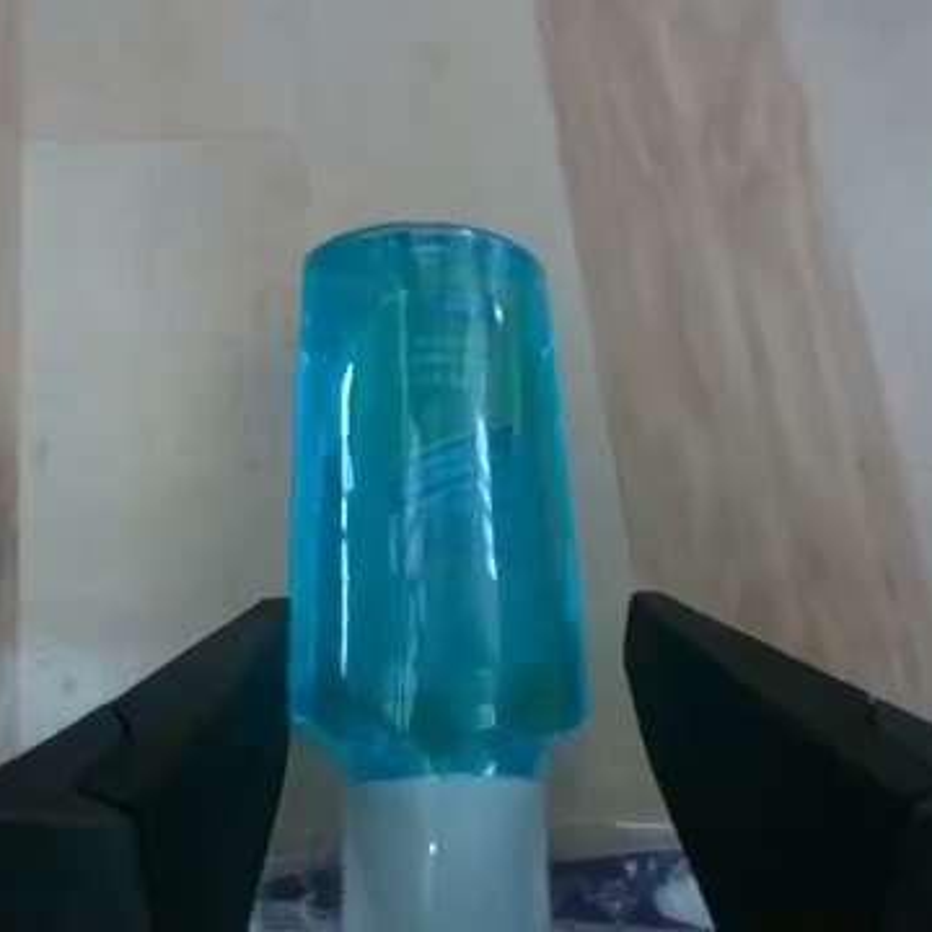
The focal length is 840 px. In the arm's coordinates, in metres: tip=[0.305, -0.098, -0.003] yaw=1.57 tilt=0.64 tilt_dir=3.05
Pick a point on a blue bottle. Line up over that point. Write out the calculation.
Blue bottle: pixel (436, 630)
Where the gripper would land: (471, 620)
Gap right in the image ≈ -0.006 m
Gap up in the image ≈ -0.003 m
Image right, in the arm's axes = (cos(yaw), sin(yaw)) = (cos(1.57), sin(1.57)) = (0.001, 1.000)
Image up, in the arm's axes = (-sin(yaw), cos(yaw)) = (-1.000, 0.001)
Move = gap right × image right + gap up × image up = -0.006 × (0.001, 1.000) + (-0.003) × (-1.000, 0.001) = (0.003, -0.006) m
New position = tip + move = (0.305, -0.098) + (0.003, -0.006) = (0.308, -0.104) m
Distance to move = √(0.003² + (-0.006)²) = 0.007 m
Lined up to begin with (within 0.02 m)? 0.007 < 0.02, so yes
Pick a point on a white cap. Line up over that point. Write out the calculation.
White cap: pixel (443, 832)
Where the gripper would land: (471, 620)
Gap right in the image ≈ -0.005 m
Gap up in the image ≈ -0.024 m
Image right, in the arm's axes = (cos(yaw), sin(yaw)) = (cos(1.57), sin(1.57)) = (0.001, 1.000)
Image up, in the arm's axes = (-sin(yaw), cos(yaw)) = (-1.000, 0.001)
Move = gap right × image right + gap up × image up = -0.005 × (0.001, 1.000) + (-0.024) × (-1.000, 0.001) = (0.024, -0.005) m
New position = tip + move = (0.305, -0.098) + (0.024, -0.005) = (0.329, -0.103) m
Distance to move = √(0.024² + (-0.005)²) = 0.025 m
Lined up to begin with (within 0.02 m)? 0.025 ≥ 0.02, so no
